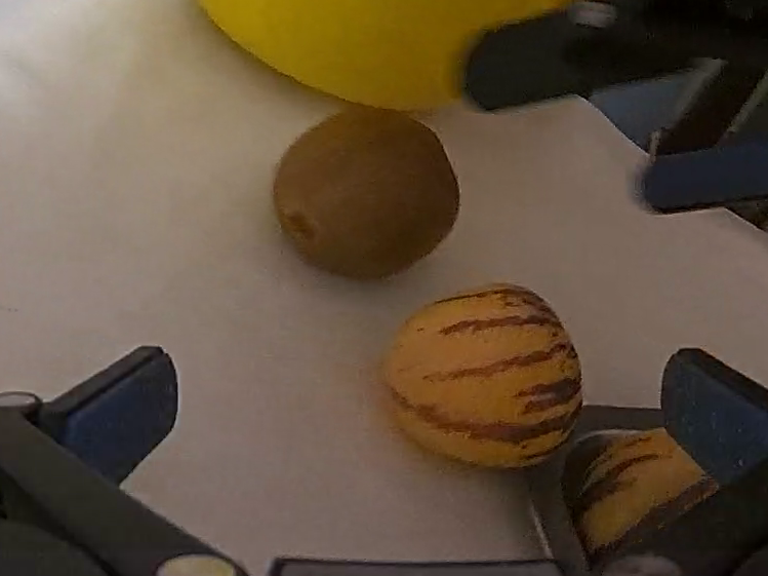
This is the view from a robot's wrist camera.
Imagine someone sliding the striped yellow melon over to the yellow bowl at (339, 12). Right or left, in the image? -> left
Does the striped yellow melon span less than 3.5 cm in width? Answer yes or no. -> No
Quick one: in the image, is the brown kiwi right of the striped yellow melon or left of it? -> left
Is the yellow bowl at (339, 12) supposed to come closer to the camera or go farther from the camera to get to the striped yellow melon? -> closer
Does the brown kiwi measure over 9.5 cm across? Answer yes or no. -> No
